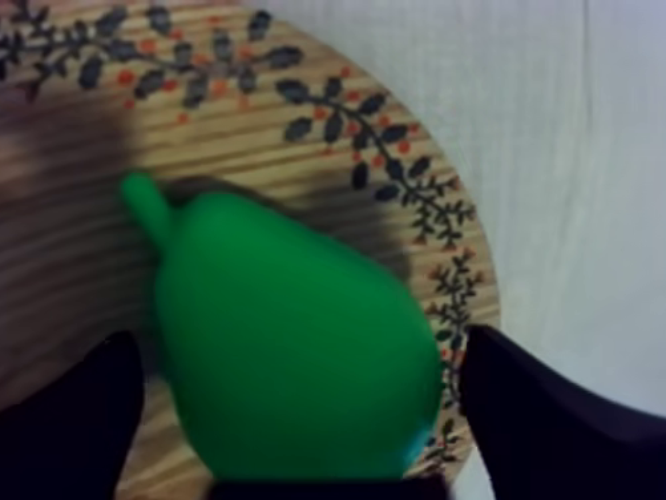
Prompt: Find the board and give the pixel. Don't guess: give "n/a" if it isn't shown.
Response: (8,240)

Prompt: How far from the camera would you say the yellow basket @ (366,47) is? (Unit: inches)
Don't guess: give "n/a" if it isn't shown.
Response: n/a

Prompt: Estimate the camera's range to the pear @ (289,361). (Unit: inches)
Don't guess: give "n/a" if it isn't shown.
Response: about 4.1 in

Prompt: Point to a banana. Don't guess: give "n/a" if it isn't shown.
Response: n/a

